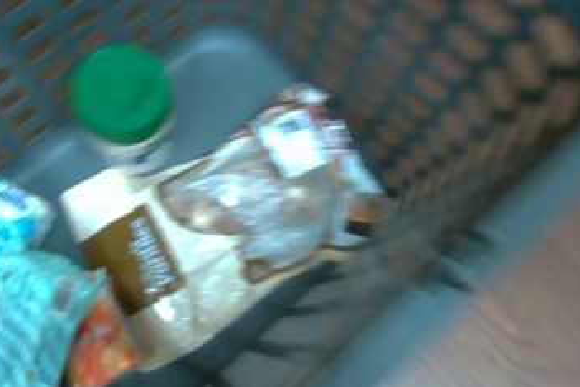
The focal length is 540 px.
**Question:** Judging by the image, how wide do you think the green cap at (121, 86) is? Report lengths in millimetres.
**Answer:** 65mm

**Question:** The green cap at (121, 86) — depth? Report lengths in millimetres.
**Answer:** 358mm

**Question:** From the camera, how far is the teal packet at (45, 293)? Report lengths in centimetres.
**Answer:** 36.3cm

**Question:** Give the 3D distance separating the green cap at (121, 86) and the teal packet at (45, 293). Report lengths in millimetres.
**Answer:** 148mm

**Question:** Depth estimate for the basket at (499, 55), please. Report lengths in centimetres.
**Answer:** 28.5cm

